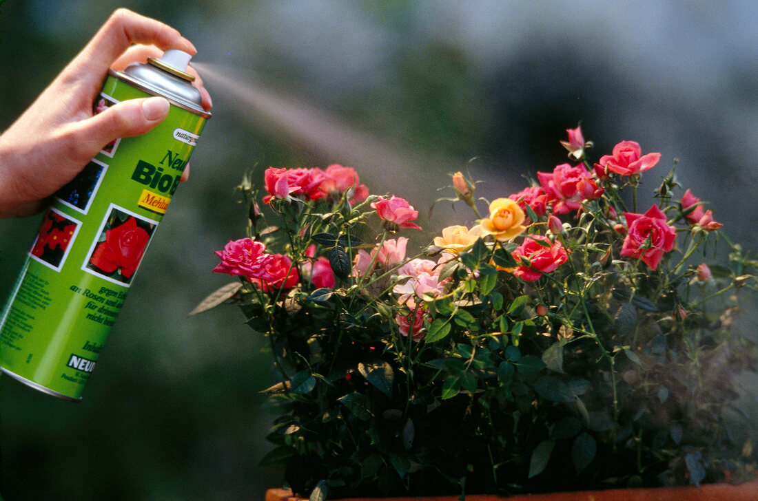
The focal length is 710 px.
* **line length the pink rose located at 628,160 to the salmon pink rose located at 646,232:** 5 centimeters
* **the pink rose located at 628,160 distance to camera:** 46 centimeters
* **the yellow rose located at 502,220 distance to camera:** 42 centimeters
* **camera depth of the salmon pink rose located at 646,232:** 45 centimeters
